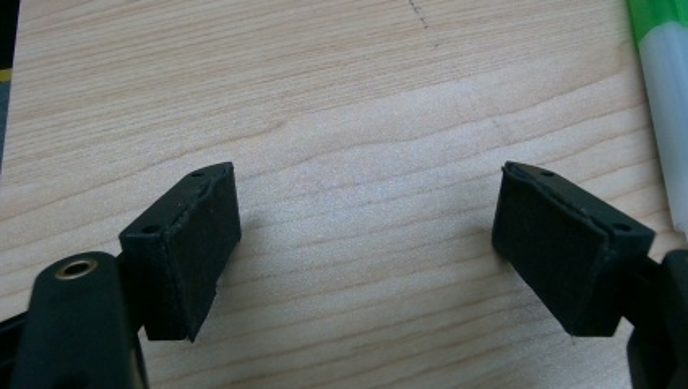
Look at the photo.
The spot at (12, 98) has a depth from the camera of 125 mm.
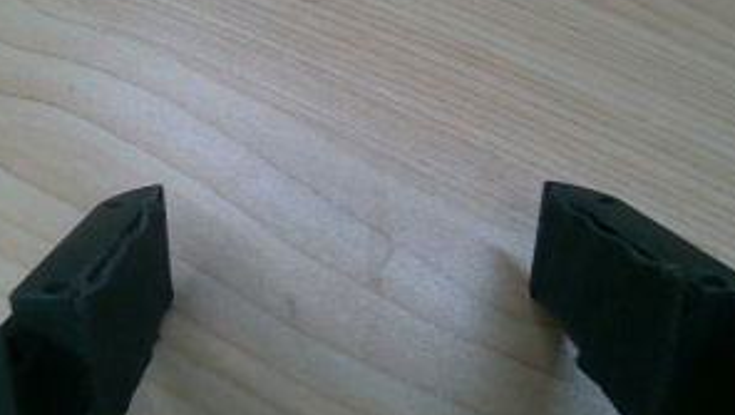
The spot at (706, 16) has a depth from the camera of 150 mm.
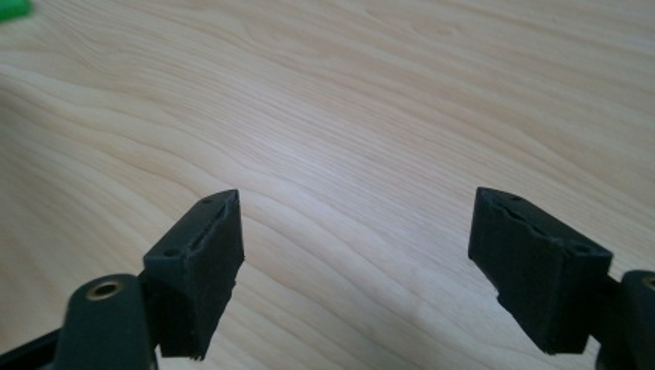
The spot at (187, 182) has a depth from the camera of 178 mm.
